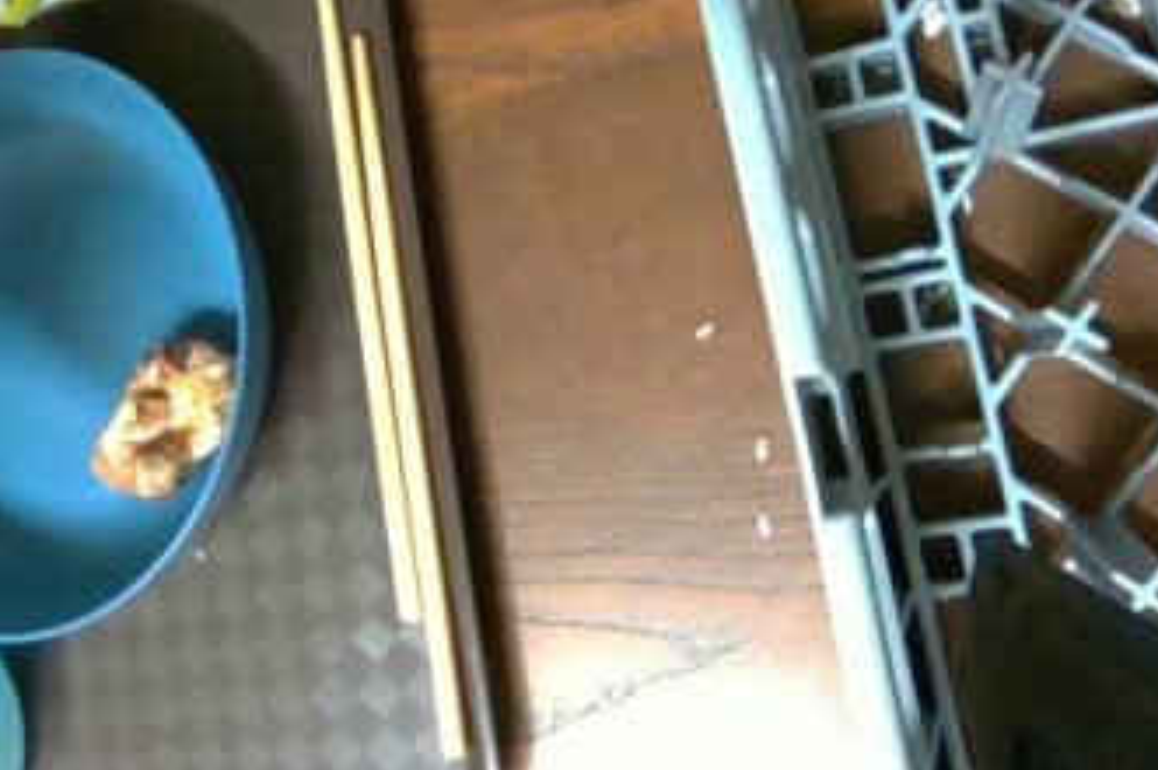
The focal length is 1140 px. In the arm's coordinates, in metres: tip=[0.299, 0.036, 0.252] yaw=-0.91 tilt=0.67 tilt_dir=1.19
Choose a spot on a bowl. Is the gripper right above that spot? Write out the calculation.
Bowl: at (33, 246)
Going straight down, the gripper lands at: (798, 461)
Offset right in the picture ≈ -0.284 m
Offset up in the picture ≈ 0.074 m
Picture right, in the arm's axes = (cos(yaw), sin(yaw)) = (cos(-0.91), sin(-0.91)) = (0.614, -0.790)
Picture up, in the arm's axes = (-sin(yaw), cos(yaw)) = (0.790, 0.614)
Move = offset right · picture right + offset up · picture up = -0.284 · (0.614, -0.790) + 0.074 · (0.790, 0.614) = (-0.116, 0.270) m
Goal = tip + move = (0.299, 0.036) + (-0.116, 0.270) = (0.183, 0.306) m
Distance to move = √((-0.116)² + 0.270²) = 0.294 m
Lined up (within 0.02 m)? 0.294 ≥ 0.02, so no
